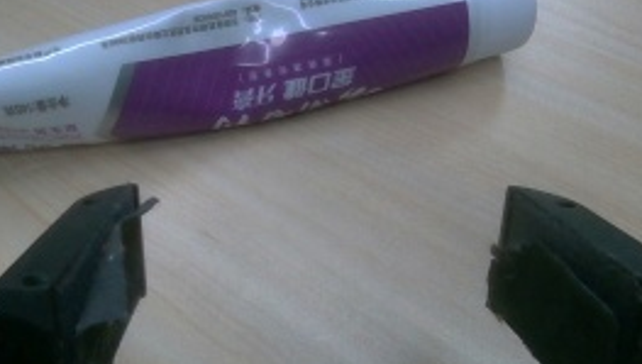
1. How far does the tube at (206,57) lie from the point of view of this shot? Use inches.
approximately 5.8 inches
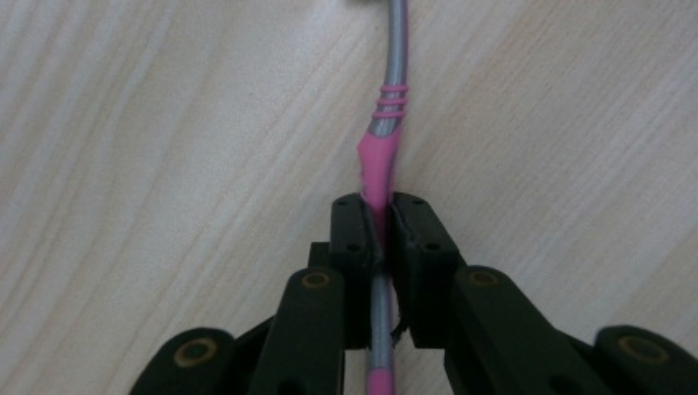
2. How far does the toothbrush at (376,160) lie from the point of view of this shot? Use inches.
approximately 3.4 inches
